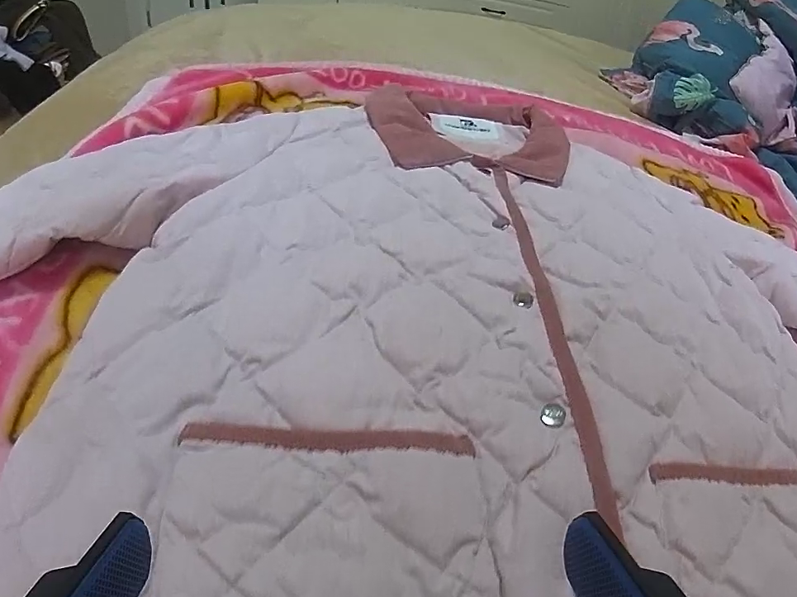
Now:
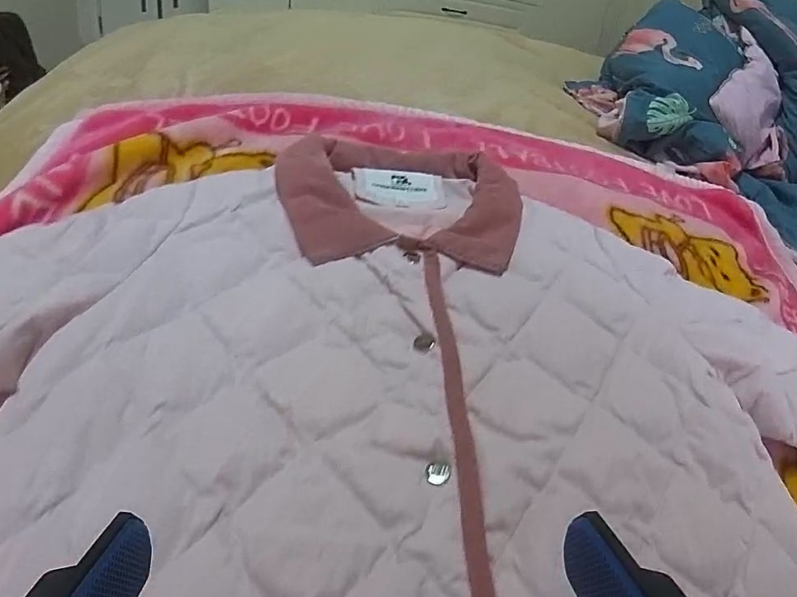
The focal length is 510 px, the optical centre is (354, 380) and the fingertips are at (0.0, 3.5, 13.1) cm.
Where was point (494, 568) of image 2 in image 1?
[577, 364]
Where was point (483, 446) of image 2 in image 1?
[556, 287]
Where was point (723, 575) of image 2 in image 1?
[762, 397]
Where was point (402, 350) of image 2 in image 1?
[484, 225]
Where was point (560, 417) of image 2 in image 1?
[614, 277]
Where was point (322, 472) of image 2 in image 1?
[432, 289]
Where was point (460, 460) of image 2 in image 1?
[540, 294]
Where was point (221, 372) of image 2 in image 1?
[339, 229]
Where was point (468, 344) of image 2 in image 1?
[536, 227]
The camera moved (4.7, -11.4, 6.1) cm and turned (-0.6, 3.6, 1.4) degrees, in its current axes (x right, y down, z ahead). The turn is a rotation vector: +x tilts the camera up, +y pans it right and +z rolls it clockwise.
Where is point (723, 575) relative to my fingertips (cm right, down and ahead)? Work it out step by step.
In image 1: (762, 397)
Lens distortion: too large to triangulate
Depth by eye ≈ 23.5 cm
Right of the camera ≈ 22.6 cm
Down from the camera ≈ 12.0 cm
Offset = (right, down, depth) - fingertips = (22.6, 12.0, 23.5) - (0.0, 3.5, 13.1) = (22.6, 8.5, 10.4) cm
If I closed now, would that point be between the fingertips? no
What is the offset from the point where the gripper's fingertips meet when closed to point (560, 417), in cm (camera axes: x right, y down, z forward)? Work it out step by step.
In image 1: (614, 277)
Lens distortion: too large to triangulate
Depth by eye ≈ 31.2 cm
Right of the camera ≈ 13.4 cm
Down from the camera ≈ 2.4 cm
Offset = (right, down, depth) - fingertips = (13.4, 2.4, 31.2) - (0.0, 3.5, 13.1) = (13.4, -1.1, 18.1) cm
If I closed now, would that point be between the fingertips? no
